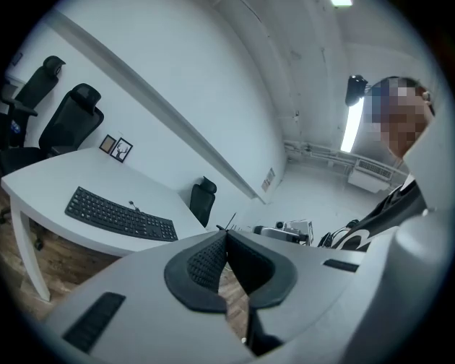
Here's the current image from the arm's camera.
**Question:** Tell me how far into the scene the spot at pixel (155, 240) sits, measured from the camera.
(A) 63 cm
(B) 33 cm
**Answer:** (B)

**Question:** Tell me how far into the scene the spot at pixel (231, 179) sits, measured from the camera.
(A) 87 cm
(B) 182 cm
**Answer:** (B)

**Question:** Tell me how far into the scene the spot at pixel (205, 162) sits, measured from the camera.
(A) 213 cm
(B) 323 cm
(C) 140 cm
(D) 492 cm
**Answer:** (C)

